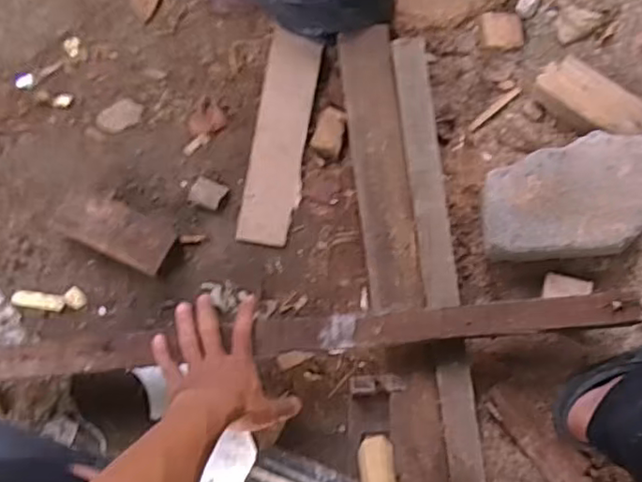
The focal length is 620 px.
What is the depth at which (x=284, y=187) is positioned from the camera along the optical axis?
777 millimetres

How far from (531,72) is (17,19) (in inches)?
25.03

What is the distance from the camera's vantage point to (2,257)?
2.601 feet

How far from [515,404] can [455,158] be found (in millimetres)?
314

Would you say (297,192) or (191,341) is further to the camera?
(297,192)

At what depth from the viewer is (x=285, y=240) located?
2.513 ft

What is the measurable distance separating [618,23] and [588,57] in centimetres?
6.1

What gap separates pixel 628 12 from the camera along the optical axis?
2.544 ft

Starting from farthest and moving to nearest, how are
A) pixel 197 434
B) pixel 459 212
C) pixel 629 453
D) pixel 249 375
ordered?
pixel 459 212, pixel 249 375, pixel 629 453, pixel 197 434

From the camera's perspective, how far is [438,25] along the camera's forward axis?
80.5 cm

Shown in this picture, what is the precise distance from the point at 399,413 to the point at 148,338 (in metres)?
0.28

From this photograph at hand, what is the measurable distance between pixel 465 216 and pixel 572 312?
19.3 cm

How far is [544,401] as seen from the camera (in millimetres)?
703

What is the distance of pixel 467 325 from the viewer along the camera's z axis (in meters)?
0.63

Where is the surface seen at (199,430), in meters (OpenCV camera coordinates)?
(-0.087, 0.141, 0.466)

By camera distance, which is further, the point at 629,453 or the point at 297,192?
the point at 297,192

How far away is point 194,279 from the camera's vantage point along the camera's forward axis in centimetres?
77.8

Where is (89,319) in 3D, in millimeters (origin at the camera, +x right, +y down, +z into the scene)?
(-267, 96, 781)

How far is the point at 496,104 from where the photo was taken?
793mm

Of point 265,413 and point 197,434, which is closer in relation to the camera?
point 197,434

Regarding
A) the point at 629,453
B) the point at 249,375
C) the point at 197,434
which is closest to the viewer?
the point at 197,434

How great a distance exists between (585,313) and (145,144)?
0.55 meters

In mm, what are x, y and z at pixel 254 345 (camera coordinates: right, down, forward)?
(-65, 109, 649)
